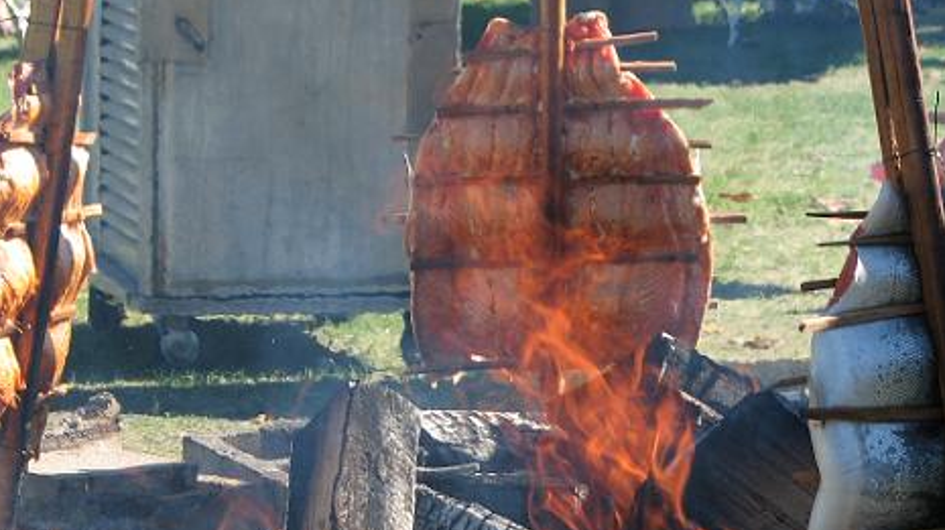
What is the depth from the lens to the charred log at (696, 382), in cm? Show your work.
Edges: (647, 351), (741, 402)
Real size parallel to the image plane ≈ 28.0 cm
Size in pixels = √((741 − 647)² + (402 − 351)²) = 107 px
Focal length ≈ 2310 px
Depth = focal length × real size ÷ size in pixels = 2310 × 28.0 ÷ 107 = 604.5 cm
